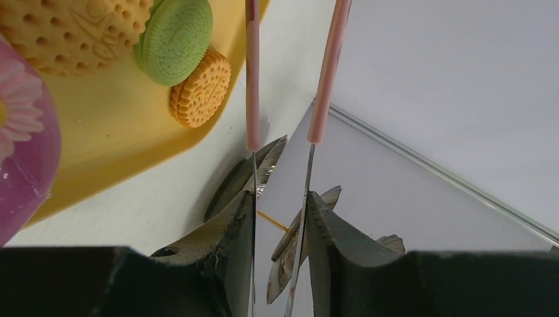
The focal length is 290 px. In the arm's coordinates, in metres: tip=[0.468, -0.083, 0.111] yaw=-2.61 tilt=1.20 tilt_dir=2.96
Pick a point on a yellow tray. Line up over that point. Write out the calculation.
Yellow tray: pixel (122, 135)
Where the gripper would land: (145, 124)
Error right in the picture: about -0.009 m
Error up in the picture: about 0.011 m (measured in the arm's xy plane; from this camera angle, the point appears below the landing spot)
Picture right, in the arm's axes = (cos(yaw), sin(yaw)) = (cos(-2.61), sin(-2.61)) = (-0.862, -0.507)
Picture up, in the arm's axes = (-sin(yaw), cos(yaw)) = (0.507, -0.862)
Move = error right * picture right + error up * picture up = -0.009 * (-0.862, -0.507) + 0.011 * (0.507, -0.862) = (0.013, -0.005) m
New position = tip + move = (0.468, -0.083) + (0.013, -0.005) = (0.481, -0.088) m
Length of the move = sqrt(0.013^2 + (-0.005)^2) = 0.014 m
Lined up before the move (within 0.02 m)? 0.014 < 0.02, so yes
